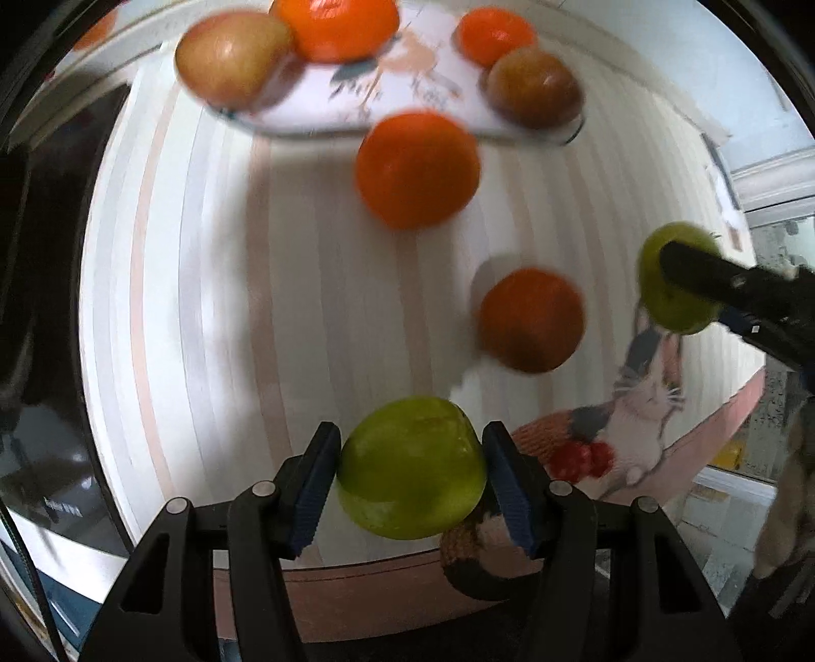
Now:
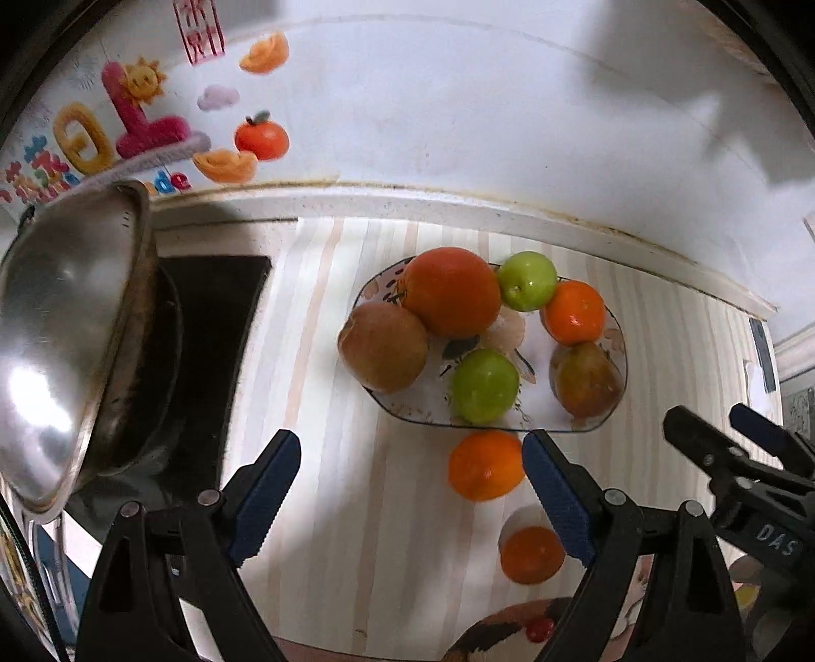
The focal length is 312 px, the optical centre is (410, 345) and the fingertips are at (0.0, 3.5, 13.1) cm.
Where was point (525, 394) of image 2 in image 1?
[453, 109]
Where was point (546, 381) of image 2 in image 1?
[477, 101]
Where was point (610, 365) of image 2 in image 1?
[560, 64]
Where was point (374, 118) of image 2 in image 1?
out of view
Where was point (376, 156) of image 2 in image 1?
out of view
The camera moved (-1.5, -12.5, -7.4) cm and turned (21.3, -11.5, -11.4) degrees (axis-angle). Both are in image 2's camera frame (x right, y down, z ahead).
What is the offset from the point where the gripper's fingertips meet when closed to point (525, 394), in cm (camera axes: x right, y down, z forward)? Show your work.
Match in image 1: (453, 109)
Lens distortion: too large to triangulate
Depth by eye ~ 27.1 cm
Right of the camera ~ 10.5 cm
Down from the camera ~ 4.5 cm
From the fingertips = (right, down, depth) - fingertips = (10.5, 4.5, 27.1) - (0.0, 3.5, 13.1) = (10.5, 1.0, 14.0) cm
If I closed now, would that point be between the fingertips? no
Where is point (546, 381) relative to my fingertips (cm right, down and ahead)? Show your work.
Match in image 1: (477, 101)
Lens distortion: too large to triangulate
Depth by eye ~ 27.6 cm
Right of the camera ~ 12.9 cm
Down from the camera ~ 3.4 cm
From the fingertips = (right, down, depth) - fingertips = (12.9, 3.4, 27.6) - (0.0, 3.5, 13.1) = (12.9, -0.1, 14.5) cm
If I closed now, would that point be between the fingertips? no
